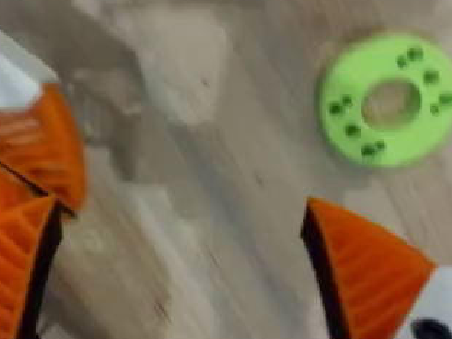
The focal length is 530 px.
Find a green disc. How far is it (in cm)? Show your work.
Location: (390, 58)
Edge pixels: (389, 35), (389, 165)
Size in the image = 165 - 35 = 130 px
Actual size ≈ 8.6 cm
Depth = focal length * actual size / size in the image = 530 * 8.6 / 130 = 35.1 cm
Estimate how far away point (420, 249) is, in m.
0.402
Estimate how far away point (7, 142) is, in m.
0.224
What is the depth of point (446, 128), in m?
0.348
